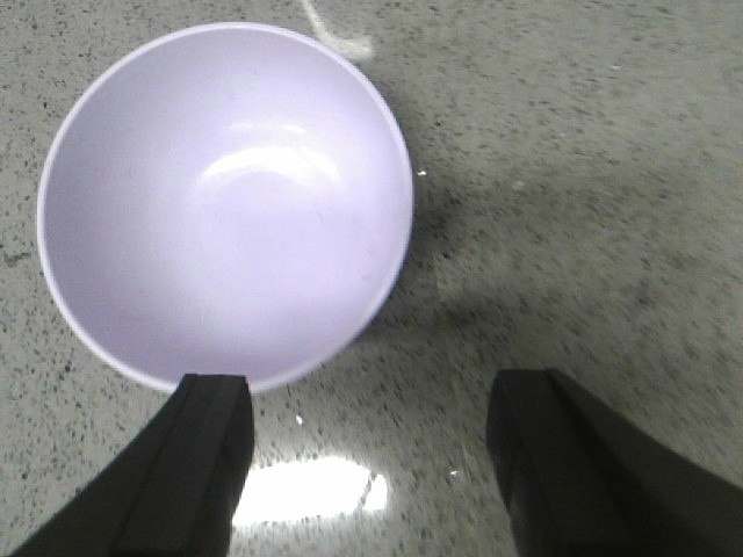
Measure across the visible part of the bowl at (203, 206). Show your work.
True span: about 13.4 cm
Edge pixels: (39, 204), (411, 209)
Apparent span = sqrt((411 - 39)^2 + (209 - 204)^2) = 372 px
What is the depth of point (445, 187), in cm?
26.1
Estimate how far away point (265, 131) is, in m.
0.248
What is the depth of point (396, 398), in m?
0.245
